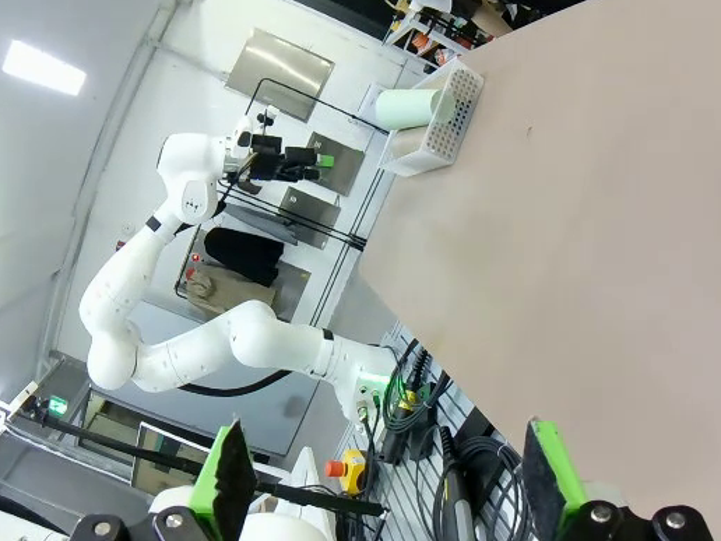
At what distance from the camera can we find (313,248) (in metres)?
4.372

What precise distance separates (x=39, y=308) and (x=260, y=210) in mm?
2079

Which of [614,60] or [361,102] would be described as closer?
[614,60]

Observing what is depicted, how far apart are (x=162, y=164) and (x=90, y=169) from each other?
11.173 ft

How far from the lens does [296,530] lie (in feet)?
1.342

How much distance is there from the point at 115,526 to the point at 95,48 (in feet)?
12.246

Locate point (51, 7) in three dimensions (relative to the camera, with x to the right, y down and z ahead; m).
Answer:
(-1.760, -1.486, 2.216)

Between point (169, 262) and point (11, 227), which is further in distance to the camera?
point (169, 262)

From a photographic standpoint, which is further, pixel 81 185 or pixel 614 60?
pixel 81 185

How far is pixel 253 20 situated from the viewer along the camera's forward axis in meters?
3.934

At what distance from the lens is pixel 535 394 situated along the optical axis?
48.0 cm

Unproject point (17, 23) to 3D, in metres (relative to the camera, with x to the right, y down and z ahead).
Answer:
(-1.796, -1.290, 1.985)

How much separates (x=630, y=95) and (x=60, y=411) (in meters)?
4.722

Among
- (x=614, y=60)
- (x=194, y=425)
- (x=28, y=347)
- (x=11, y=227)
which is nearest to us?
(x=614, y=60)

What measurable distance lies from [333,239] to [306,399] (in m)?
1.428

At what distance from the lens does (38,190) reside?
9.768ft

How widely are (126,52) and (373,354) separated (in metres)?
3.528

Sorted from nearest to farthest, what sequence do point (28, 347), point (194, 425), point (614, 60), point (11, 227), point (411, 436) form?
point (614, 60), point (411, 436), point (11, 227), point (28, 347), point (194, 425)

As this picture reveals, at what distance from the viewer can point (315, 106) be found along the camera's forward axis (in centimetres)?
414.4

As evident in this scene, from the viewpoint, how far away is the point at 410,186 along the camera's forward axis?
1.120m

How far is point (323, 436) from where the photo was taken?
3731mm

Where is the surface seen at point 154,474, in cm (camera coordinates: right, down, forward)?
(-57.6, 56.1, 125.2)

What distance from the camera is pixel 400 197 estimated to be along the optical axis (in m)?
1.159
